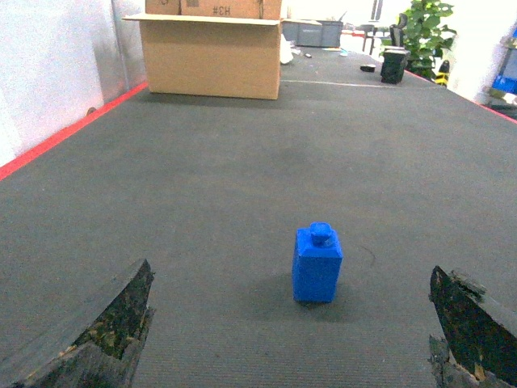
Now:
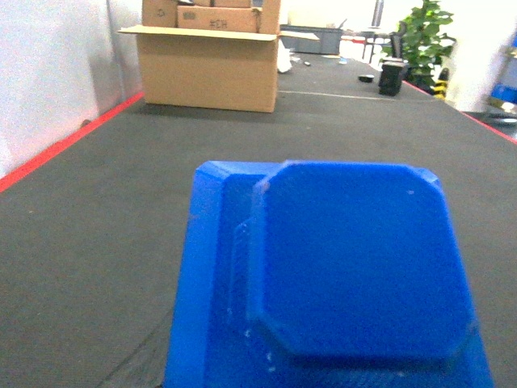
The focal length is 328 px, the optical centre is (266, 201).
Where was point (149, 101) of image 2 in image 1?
[153, 90]
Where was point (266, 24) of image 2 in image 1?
[269, 10]
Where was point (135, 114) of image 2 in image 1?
[139, 102]
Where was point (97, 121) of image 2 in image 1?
[102, 109]
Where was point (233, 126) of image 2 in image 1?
[238, 112]
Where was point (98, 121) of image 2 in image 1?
[104, 109]
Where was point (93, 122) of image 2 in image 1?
[98, 110]
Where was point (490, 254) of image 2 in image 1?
[500, 223]
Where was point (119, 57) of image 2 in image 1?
[123, 47]
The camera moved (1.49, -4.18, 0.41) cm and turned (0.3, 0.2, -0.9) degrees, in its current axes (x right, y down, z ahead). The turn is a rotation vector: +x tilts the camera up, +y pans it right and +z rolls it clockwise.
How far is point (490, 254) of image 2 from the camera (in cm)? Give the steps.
In image 1: (500, 223)
Lens distortion: small
With the camera's turn undone = (500, 223) rotated by (-0.3, -0.2, 0.9) degrees = (498, 228)
Parallax in y = 228 − 254 = -26 px
Pixels from centre = 228 − 201 = 27 px
Depth = (focal length × move down − pixels from centre × move ahead) ÷ parallax = (328 × (-4.18) − 27 × 0.41) ÷ (-26) = (-1371.04 − 11.07) ÷ (-26) = -1382.11 ÷ (-26) = 53.2 cm
